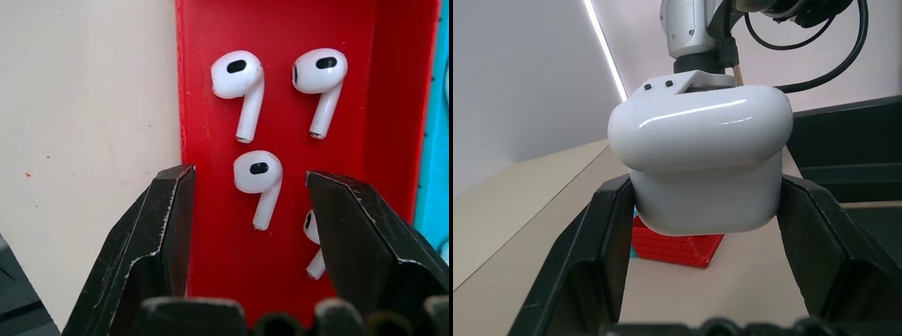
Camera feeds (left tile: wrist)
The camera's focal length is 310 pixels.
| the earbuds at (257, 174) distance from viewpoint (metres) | 0.10 |
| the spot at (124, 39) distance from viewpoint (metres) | 0.11 |
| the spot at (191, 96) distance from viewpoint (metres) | 0.11 |
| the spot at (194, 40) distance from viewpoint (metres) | 0.10 |
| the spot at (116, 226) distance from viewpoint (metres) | 0.07 |
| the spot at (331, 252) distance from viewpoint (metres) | 0.09 |
